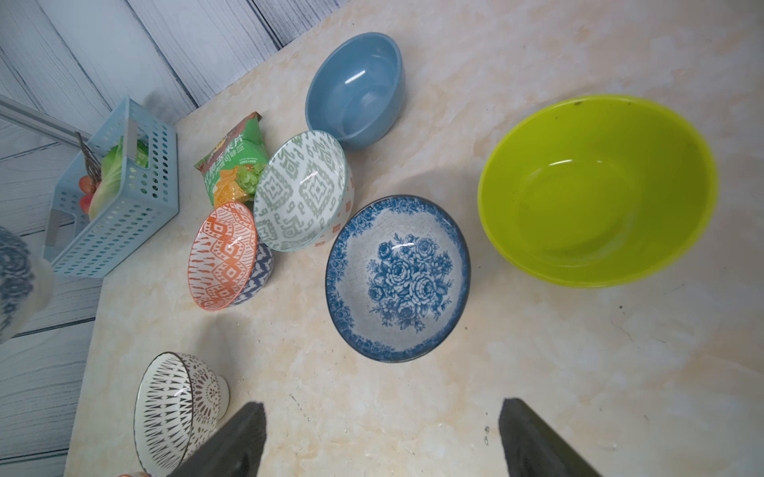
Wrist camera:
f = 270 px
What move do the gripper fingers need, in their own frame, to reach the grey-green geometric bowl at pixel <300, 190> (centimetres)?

left 9.4 / up 0.6 / forward 24.4

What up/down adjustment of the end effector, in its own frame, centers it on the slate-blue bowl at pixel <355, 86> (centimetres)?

up 10.7

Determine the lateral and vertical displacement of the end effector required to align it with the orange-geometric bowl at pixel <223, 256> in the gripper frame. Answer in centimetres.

left 20.0 / down 7.2

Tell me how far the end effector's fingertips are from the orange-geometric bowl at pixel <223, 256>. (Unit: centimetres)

31.8

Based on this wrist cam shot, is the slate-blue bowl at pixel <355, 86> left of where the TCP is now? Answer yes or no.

Yes

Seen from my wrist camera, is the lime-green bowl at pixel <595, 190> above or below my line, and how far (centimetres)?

up 3.9

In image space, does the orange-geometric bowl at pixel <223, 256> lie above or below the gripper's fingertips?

Above

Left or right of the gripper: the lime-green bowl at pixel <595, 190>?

right

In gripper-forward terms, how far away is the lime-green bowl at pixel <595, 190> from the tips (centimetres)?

12.2

